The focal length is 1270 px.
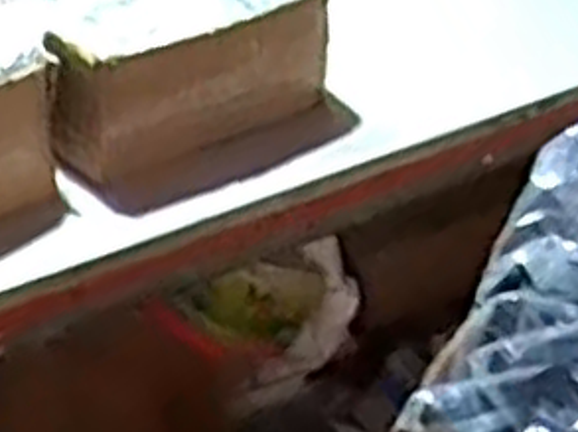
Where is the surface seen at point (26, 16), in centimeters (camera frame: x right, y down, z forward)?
(-21.5, -16.4, 102.2)

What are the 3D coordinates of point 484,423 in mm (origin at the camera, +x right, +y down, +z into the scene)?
(131, 140, 888)

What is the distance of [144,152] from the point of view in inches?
42.99

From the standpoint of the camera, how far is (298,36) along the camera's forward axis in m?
1.107

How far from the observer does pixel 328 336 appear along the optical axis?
1.590 metres

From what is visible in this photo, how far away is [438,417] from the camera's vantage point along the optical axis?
2.896 feet

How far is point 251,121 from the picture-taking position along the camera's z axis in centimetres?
113.9

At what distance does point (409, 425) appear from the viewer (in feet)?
2.945

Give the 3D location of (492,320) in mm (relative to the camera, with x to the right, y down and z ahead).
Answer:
(145, 75, 943)

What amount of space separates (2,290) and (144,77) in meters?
0.228

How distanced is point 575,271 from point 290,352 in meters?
0.634

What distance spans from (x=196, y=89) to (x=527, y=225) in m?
0.299

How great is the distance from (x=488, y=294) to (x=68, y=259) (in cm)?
31.8

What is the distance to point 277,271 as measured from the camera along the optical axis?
4.717ft

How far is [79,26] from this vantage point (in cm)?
103.7

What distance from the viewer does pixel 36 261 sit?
97.4 centimetres
